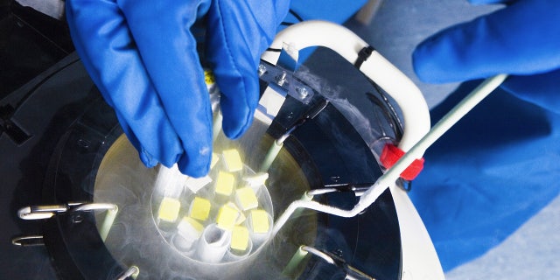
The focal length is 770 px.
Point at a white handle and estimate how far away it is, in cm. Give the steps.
Position in the image: (368, 69)
Endpoints: (291, 25), (428, 116)
Span in pixels = √((428 − 291)² + (116 − 25)²) = 164 px
Real span ≈ 14.0 cm
Depth = focal length × real span / span in pixels = 770 × 14.0 / 164 = 65.7 cm
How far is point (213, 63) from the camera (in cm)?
53.2
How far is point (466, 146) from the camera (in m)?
0.803
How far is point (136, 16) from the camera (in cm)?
49.8
